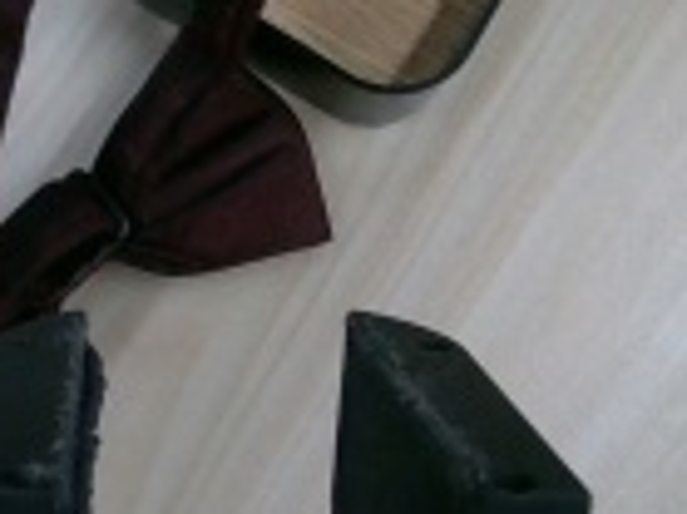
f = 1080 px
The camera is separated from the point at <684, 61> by 11.1 inches.
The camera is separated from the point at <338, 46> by 10.2 inches.
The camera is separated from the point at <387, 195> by 10.4 inches.
